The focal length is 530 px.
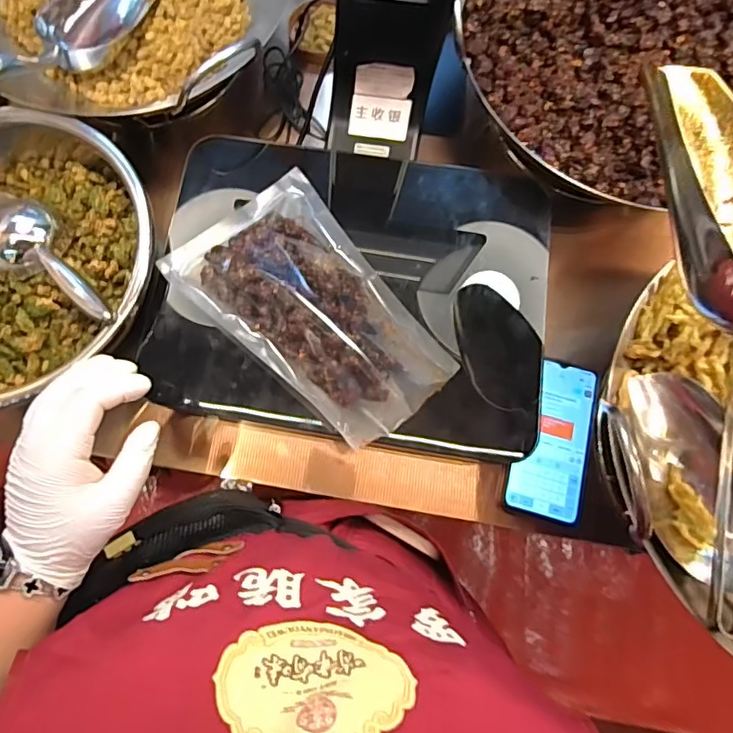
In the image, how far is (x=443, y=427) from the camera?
48.0cm

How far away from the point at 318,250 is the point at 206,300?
0.111 m

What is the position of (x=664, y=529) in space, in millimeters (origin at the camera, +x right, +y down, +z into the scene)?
(245, 133, 494)

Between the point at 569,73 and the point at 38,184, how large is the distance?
546mm

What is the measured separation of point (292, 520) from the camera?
0.461 meters

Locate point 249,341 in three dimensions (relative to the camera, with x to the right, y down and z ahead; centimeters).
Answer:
(-10.3, -2.2, 45.1)

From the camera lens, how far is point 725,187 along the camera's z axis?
34.4cm

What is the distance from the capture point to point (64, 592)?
33.3 cm

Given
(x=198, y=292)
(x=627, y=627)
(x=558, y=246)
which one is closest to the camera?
(x=198, y=292)

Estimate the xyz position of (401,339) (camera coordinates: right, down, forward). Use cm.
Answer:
(2.7, -2.5, 45.7)

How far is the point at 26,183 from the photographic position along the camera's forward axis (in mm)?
507

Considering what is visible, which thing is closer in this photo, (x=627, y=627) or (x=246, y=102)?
(x=246, y=102)

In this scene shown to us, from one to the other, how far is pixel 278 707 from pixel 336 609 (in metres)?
0.070

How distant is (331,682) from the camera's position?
24.9cm

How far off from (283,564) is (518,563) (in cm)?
103.1

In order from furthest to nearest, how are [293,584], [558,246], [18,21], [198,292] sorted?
[558,246], [18,21], [198,292], [293,584]

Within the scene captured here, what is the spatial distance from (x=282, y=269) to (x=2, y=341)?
265mm

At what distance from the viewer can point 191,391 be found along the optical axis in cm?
47.4

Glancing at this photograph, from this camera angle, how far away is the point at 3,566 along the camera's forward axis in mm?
314

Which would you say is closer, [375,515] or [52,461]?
[52,461]

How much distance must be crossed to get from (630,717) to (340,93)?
48.39 inches

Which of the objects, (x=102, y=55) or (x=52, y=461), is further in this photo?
(x=102, y=55)

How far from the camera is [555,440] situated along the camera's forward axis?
55.9 cm
